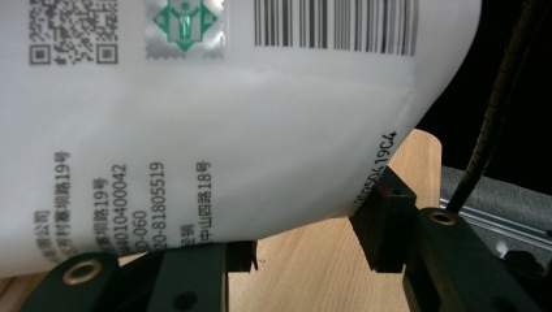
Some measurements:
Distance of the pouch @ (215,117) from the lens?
2.2 inches

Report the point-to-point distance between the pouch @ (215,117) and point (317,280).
6.2 inches

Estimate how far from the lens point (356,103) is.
2.4 inches

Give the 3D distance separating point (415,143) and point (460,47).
10.6 inches

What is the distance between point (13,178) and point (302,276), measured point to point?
6.4 inches

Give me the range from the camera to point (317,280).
7.1 inches

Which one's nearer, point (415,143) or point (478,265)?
Point (478,265)

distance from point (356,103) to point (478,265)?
1.6 inches

